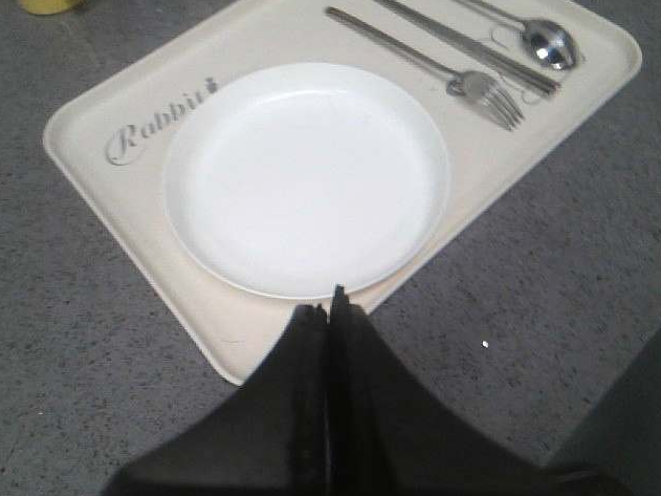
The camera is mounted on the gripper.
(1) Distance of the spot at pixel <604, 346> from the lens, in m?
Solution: ~0.283 m.
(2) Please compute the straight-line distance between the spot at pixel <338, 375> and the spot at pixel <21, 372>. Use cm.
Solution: ~27.0 cm.
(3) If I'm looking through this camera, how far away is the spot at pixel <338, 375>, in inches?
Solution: ~3.8 in.
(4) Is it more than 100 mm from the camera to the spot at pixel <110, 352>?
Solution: Yes.
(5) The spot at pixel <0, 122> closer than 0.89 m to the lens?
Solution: Yes.
